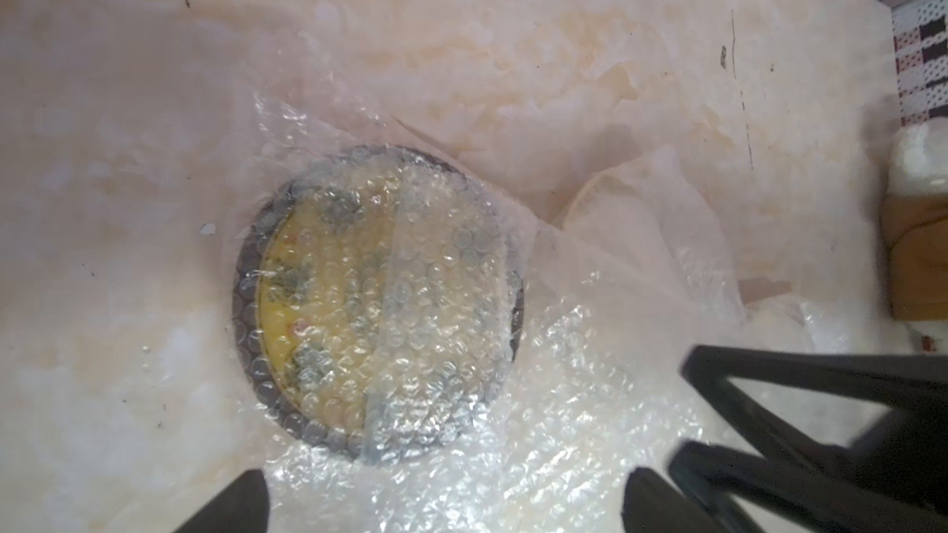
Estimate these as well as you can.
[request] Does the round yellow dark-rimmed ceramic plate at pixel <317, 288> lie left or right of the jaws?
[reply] left
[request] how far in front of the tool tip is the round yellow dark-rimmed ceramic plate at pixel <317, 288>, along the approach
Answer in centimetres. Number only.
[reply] 11.3
